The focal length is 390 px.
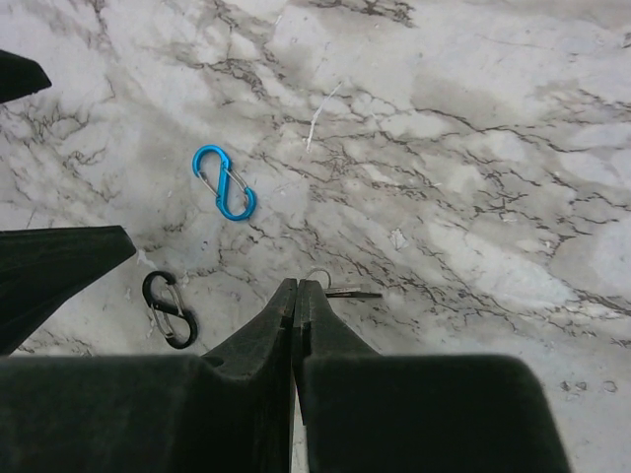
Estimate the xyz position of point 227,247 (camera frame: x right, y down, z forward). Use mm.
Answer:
(-54, 6, 232)

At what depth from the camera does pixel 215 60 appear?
23.7cm

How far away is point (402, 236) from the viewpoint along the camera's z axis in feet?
0.680

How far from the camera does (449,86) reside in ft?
0.668

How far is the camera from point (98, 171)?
256 mm

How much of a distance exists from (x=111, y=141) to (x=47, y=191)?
0.201ft

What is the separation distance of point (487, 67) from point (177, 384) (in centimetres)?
21.9

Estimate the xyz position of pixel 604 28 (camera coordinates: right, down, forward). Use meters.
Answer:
(0.140, -0.102, 0.187)

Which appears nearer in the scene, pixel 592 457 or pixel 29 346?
pixel 592 457

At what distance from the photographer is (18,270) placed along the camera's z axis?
0.358 ft

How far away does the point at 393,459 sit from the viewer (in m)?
0.029

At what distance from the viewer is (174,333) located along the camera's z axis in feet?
0.780

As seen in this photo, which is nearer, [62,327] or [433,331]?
[433,331]

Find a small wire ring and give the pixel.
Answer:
(317, 279)

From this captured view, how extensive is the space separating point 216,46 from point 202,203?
0.097 m

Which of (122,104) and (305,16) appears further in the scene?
(122,104)

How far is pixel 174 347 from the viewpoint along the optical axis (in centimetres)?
23.2

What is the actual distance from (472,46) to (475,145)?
5.2cm
